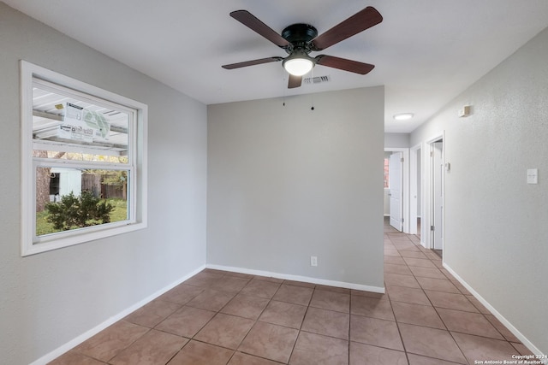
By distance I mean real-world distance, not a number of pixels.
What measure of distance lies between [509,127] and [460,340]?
6.33 ft

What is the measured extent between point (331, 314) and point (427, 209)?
3231 millimetres

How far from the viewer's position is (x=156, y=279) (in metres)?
2.79

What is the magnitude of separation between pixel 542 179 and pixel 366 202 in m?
1.46

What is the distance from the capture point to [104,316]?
218cm

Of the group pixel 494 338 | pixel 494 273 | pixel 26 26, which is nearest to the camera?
pixel 26 26

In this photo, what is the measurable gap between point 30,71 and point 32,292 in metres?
1.57

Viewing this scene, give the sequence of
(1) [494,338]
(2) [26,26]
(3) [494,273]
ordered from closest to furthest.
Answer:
1. (2) [26,26]
2. (1) [494,338]
3. (3) [494,273]

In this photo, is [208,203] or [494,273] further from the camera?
[208,203]

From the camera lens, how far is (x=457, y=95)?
10.4 feet

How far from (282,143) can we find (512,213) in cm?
246

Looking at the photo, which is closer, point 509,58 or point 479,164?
point 509,58

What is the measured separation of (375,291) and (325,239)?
2.71 feet

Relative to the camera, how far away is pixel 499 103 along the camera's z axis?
2.32 metres

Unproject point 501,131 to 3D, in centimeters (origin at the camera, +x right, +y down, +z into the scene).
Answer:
(219, -49, 230)

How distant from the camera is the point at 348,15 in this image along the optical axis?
166cm

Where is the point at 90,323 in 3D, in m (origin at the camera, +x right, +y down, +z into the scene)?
(-1.59, 1.22, 2.07)

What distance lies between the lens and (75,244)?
198 centimetres

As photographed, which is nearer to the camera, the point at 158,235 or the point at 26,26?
the point at 26,26

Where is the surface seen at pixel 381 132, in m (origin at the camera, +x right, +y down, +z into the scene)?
(1.29, -0.59, 2.87)

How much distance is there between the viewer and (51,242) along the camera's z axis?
1.85m

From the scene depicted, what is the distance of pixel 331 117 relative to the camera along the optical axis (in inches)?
120

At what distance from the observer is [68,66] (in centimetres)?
193
